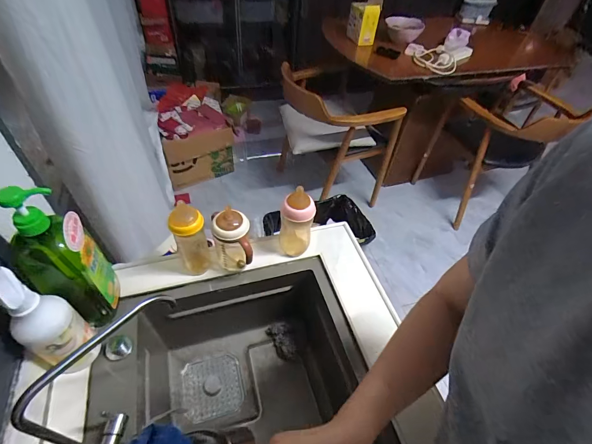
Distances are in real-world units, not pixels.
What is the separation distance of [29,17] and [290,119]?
1.04m

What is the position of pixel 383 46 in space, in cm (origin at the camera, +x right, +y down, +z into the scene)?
(42.9, -85.7, 158.4)

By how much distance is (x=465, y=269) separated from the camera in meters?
0.42

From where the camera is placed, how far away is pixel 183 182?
1.85m

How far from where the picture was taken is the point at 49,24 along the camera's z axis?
567 mm

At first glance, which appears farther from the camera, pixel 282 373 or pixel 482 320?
pixel 282 373

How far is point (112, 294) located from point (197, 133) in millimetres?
1423

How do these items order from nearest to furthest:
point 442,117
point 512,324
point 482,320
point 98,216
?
point 512,324
point 482,320
point 98,216
point 442,117

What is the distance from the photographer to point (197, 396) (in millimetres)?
701

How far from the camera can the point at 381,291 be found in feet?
2.44

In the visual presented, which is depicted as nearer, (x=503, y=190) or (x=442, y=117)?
(x=442, y=117)

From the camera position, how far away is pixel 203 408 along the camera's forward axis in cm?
68.6

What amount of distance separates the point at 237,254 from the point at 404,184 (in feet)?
5.18

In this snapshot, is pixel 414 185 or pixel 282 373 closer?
pixel 282 373

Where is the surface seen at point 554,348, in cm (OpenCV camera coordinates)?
(17.4, 8.5, 21.9)

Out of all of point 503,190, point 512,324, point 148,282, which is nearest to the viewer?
point 512,324

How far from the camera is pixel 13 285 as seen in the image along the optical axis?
1.287 ft

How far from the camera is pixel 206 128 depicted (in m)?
1.87

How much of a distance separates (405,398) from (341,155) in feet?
4.29

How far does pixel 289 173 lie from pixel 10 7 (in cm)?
171.8

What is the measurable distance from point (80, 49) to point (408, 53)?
1.37 metres

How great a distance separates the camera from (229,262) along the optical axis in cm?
67.7

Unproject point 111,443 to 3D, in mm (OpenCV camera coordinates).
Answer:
(-253, 303, 445)
